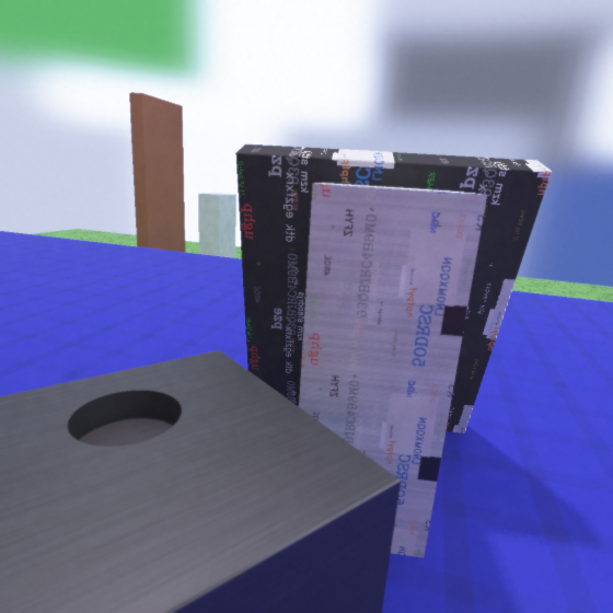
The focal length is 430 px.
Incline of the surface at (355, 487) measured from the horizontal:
0 degrees
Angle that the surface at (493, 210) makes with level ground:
74 degrees
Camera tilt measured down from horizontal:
17 degrees
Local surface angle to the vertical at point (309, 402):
0 degrees
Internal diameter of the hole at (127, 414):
4 cm
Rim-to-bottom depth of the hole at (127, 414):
1 cm
